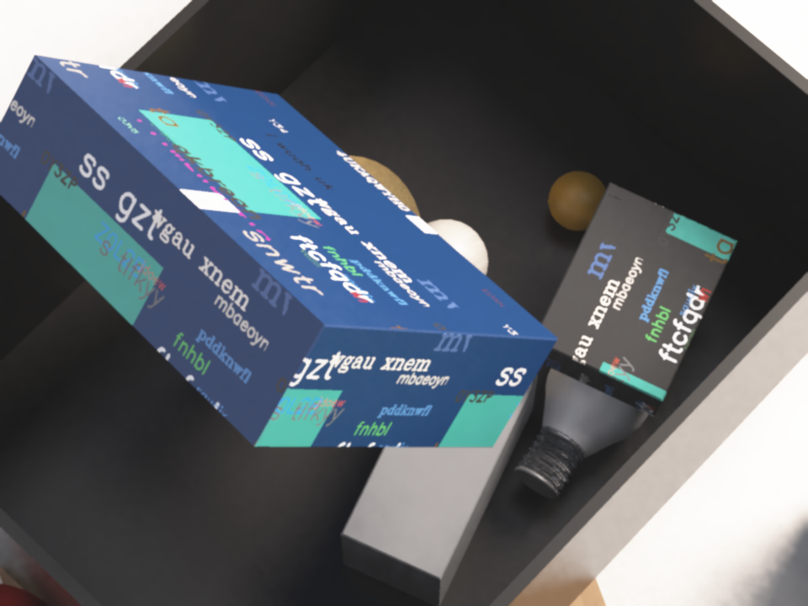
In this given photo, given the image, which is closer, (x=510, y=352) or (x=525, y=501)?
(x=510, y=352)

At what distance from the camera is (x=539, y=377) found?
4.399 ft

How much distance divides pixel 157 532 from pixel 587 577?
214mm

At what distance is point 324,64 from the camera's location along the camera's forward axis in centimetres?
139.9

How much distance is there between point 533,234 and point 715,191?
0.098m

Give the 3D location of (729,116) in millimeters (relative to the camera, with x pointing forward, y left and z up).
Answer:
(1295, -159, 91)

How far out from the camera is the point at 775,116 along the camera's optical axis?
1255 mm

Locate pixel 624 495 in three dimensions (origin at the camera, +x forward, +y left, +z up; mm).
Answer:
(1177, -98, -85)

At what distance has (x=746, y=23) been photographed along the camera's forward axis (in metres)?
1.411

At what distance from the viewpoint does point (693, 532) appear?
1318mm

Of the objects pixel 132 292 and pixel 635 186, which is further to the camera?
pixel 635 186

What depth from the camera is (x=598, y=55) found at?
53.57 inches

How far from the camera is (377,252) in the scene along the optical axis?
1.127 meters

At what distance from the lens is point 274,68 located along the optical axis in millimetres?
1359

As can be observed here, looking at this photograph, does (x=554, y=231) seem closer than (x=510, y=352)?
No

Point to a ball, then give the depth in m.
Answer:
[576,199], 1.341 m

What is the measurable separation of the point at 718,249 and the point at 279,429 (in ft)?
1.029

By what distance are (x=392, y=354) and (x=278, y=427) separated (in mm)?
58
